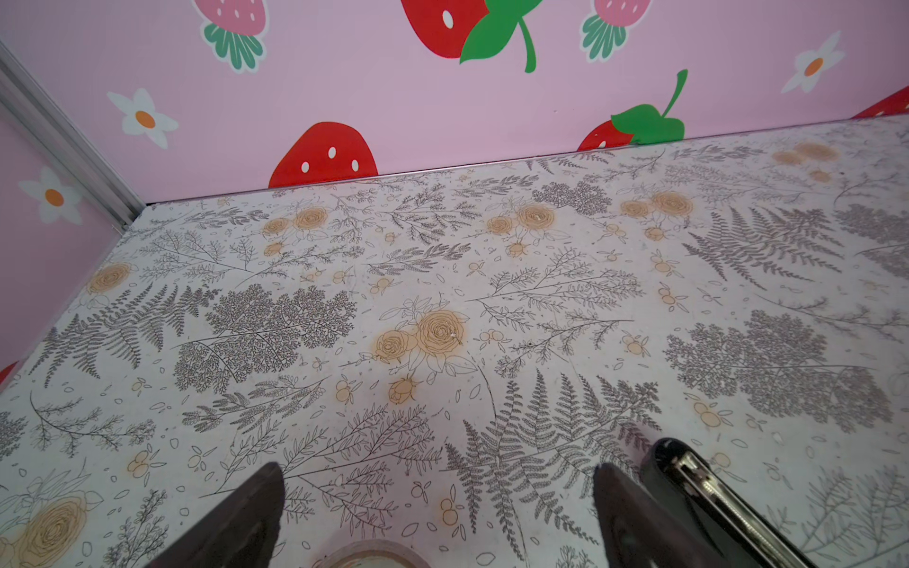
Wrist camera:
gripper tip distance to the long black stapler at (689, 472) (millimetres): 161
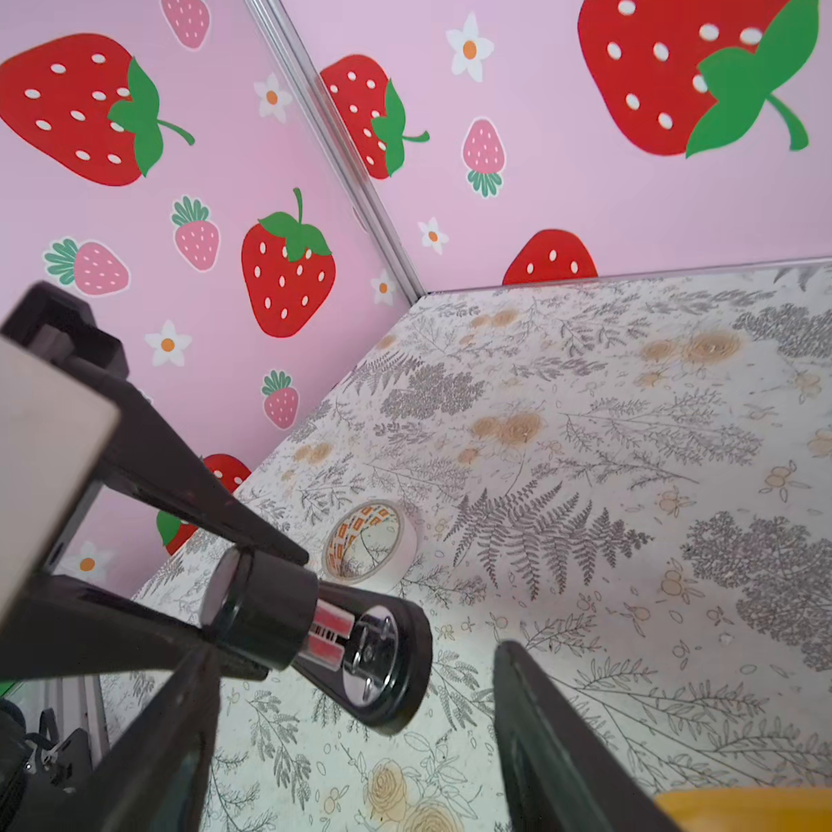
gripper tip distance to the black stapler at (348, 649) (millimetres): 52
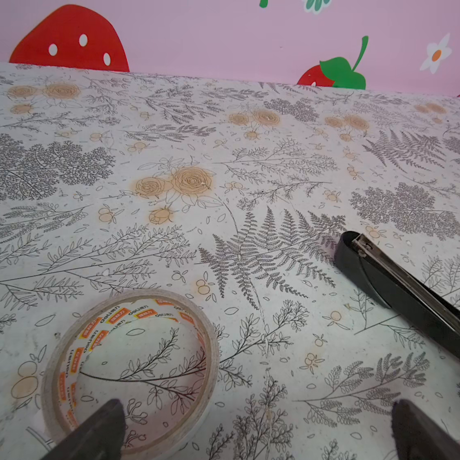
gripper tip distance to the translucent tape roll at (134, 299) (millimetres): 118
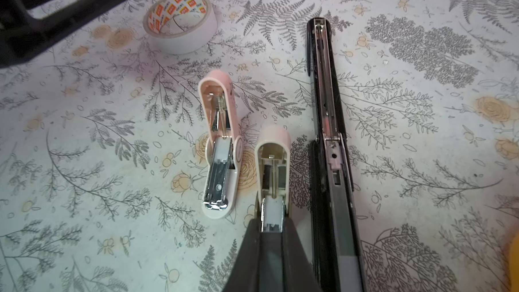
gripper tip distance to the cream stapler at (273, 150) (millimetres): 44
